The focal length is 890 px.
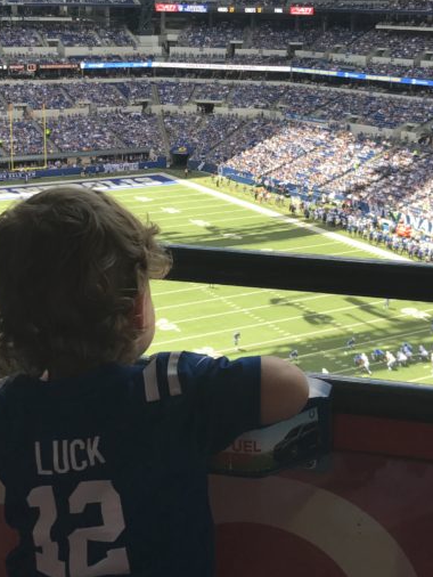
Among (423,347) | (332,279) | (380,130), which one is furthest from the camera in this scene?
(380,130)

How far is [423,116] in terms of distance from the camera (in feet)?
129

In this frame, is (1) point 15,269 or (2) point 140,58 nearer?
(1) point 15,269

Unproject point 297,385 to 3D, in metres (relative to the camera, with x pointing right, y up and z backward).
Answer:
(0.15, -0.17, -1.60)

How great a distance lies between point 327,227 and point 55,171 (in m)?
14.5

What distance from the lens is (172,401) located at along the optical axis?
1.61 m

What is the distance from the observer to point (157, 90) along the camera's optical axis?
48.0 metres

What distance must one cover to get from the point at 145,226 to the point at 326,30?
51623mm

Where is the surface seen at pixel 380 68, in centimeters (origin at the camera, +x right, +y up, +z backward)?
(819, 1099, -4424)

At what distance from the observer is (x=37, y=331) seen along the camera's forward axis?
62.6 inches

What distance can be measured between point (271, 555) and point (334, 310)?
1064 centimetres

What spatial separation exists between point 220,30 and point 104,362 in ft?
175

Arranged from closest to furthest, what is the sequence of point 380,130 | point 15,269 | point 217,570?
1. point 15,269
2. point 217,570
3. point 380,130

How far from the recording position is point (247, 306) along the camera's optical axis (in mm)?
13051

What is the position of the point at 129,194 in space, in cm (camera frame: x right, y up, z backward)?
(-336, 364, -3437)

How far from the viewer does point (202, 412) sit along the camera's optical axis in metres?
1.62

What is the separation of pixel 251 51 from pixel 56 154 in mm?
15523

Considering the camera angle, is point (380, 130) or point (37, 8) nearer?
point (380, 130)

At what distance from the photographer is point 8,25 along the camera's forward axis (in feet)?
163

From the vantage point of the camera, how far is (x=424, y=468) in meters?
2.14

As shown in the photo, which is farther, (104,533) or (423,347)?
(423,347)

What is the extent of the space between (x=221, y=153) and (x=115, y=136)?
5.29m

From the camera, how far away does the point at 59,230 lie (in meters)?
1.54
